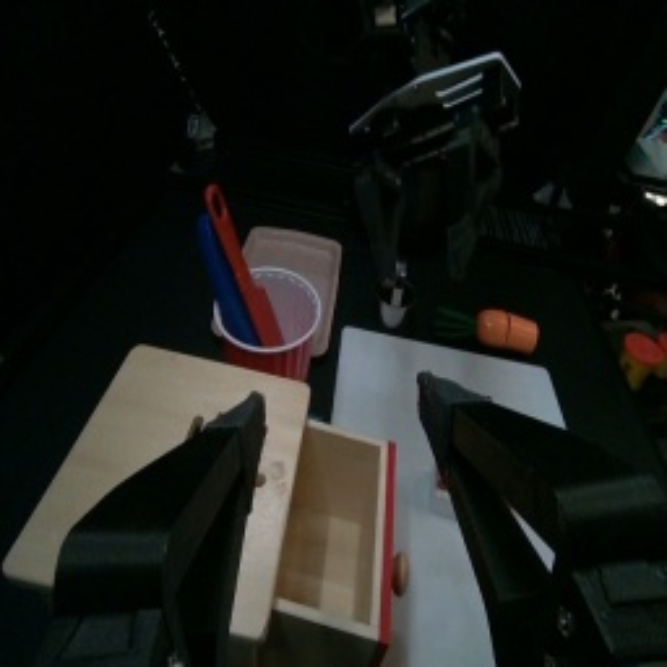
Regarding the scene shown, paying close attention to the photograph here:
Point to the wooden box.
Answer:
(313, 522)

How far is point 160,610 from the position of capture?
0.069 metres

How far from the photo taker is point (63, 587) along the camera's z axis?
6.9 cm

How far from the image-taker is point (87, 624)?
6.9 centimetres

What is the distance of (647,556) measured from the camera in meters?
0.072

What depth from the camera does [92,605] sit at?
6.9 centimetres

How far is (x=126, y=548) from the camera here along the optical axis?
0.230ft

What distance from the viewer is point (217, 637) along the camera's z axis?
9.7 cm
